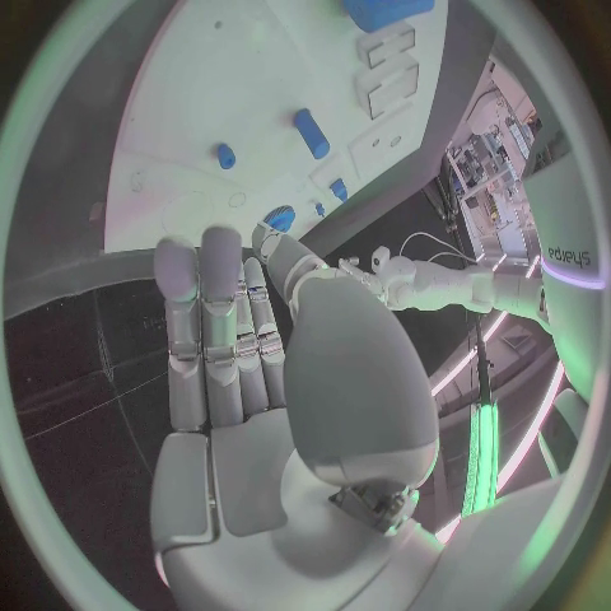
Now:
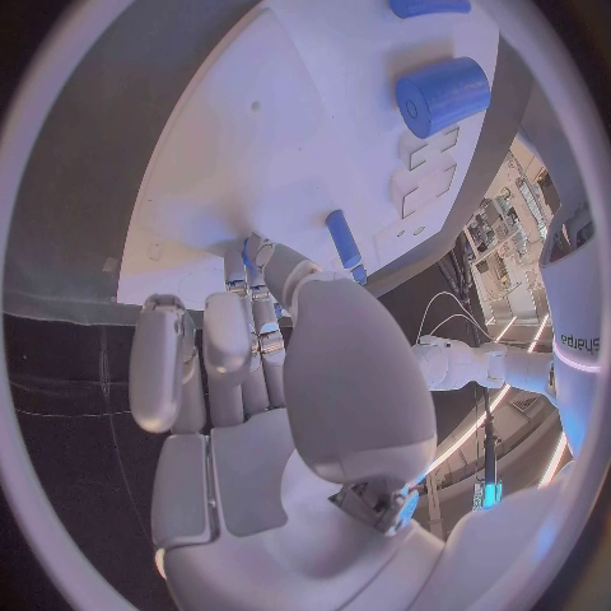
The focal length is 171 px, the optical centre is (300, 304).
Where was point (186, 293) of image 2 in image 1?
[170, 225]
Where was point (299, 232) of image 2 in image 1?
[271, 138]
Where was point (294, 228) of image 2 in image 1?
[265, 134]
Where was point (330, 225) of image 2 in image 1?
[298, 124]
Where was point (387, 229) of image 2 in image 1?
[361, 137]
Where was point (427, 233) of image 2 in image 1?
[405, 148]
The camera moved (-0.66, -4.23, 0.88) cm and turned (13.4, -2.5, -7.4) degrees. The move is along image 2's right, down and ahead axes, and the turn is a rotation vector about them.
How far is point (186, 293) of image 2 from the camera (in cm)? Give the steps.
In image 1: (170, 225)
Lens distortion: too large to triangulate
Depth ≈ 17.3 cm
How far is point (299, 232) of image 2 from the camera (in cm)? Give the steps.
In image 1: (271, 138)
Lens distortion: too large to triangulate
Depth ≈ 15.4 cm
